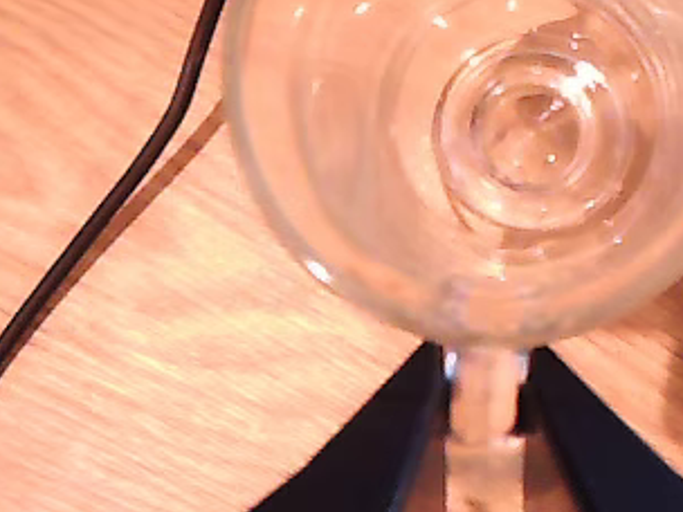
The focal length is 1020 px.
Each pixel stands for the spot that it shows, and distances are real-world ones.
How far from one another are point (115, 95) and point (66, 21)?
0.071 ft

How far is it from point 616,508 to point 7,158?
0.199 meters

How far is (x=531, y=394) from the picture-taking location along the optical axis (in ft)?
0.375

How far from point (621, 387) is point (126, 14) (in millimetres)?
143

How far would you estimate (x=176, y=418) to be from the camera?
0.247m

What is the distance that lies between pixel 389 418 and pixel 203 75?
14.9 cm

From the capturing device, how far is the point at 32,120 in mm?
252

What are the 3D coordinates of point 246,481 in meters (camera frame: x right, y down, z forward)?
(-0.021, 0.051, 0.244)

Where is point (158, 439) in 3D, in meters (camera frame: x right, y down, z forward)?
(-0.041, 0.042, 0.248)

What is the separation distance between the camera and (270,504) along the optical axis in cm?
9.4

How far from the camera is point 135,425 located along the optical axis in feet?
0.818

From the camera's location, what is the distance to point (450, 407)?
0.118 metres

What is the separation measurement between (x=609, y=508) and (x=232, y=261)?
16.2 centimetres

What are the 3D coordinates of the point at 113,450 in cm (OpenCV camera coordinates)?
(-5.2, 4.4, 25.1)

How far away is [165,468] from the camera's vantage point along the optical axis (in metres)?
0.248

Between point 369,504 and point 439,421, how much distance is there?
0.89 inches

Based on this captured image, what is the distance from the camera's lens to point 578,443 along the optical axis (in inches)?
3.98

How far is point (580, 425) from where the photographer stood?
105mm
